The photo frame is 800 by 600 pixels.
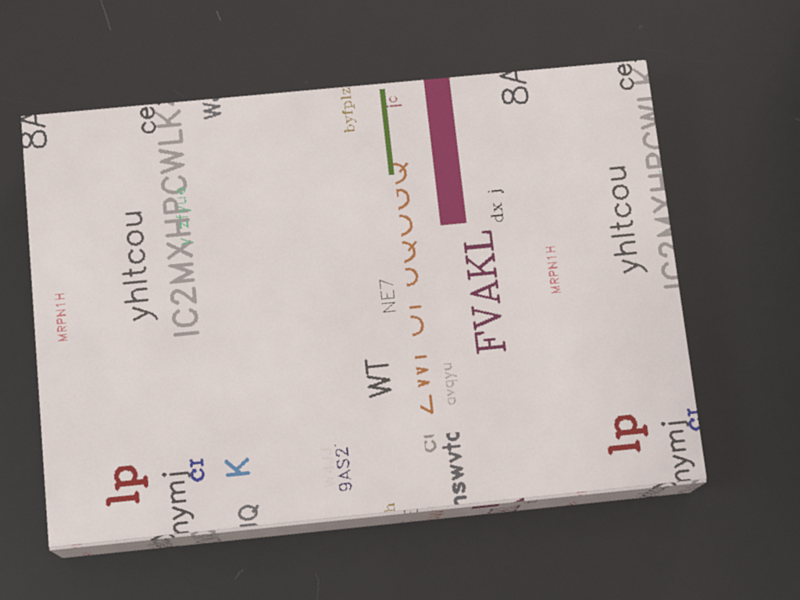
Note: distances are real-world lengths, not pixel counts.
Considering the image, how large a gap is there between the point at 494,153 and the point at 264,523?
0.475 feet

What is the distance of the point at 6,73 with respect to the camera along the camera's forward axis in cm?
64.0

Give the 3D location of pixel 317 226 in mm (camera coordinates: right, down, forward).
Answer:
(-27, -24, 601)

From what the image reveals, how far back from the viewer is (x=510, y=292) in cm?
59.8

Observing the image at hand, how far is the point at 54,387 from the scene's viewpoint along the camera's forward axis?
586 mm

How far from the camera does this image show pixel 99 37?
64.4 cm

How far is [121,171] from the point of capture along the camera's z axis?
0.603m

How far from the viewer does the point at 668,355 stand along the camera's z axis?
596 mm

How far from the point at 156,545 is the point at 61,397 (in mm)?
58

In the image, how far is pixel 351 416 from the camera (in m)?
0.587

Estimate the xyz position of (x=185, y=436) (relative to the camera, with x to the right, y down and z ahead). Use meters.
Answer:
(-0.069, 0.044, 0.584)

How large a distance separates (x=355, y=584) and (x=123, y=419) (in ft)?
0.312

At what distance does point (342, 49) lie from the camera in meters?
0.646

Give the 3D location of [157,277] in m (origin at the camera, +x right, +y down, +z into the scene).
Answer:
(-0.079, -0.007, 0.595)

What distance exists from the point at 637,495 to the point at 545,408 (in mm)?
47

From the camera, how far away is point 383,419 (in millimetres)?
588

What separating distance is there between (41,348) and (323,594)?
0.123 m

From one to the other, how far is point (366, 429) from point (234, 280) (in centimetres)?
6.6
